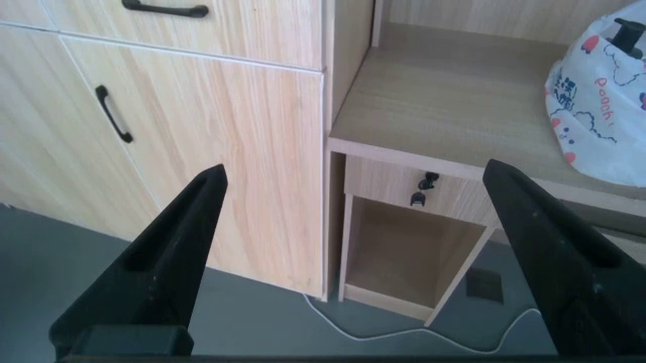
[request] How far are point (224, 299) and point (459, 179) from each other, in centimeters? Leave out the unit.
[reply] 81.3
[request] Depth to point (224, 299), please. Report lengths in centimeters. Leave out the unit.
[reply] 103.8
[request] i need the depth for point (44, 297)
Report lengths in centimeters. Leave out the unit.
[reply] 102.7
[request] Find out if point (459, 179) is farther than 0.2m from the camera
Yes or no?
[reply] yes
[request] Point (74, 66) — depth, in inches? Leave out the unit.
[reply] 22.1
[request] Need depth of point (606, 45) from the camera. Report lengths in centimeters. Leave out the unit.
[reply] 47.7
